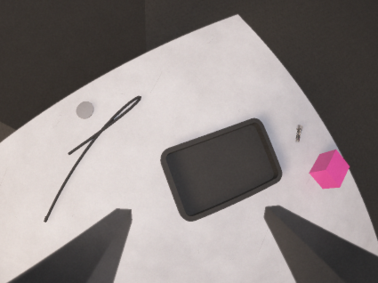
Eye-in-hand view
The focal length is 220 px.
how far r the fingers from the coin at (84, 109)
Answer in a sentence.
Distance from the claw tips to the coin at (84, 109) is estimated at 20 cm.
distance from fingertips to the cube at (329, 169)? Answer in a sentence.
The distance separating the cube at (329, 169) from the fingertips is 21 cm.
find the forward offset of the tray at (220, 168) from the fingertips along the tool axis
Answer in a sentence.
Along where the gripper points, the separation between its tips and the tray at (220, 168) is 14 cm.
To grab the tray at (220, 168), do I steer left or right? Answer in a sentence.
From the hand's current position, the tray at (220, 168) is to the right.
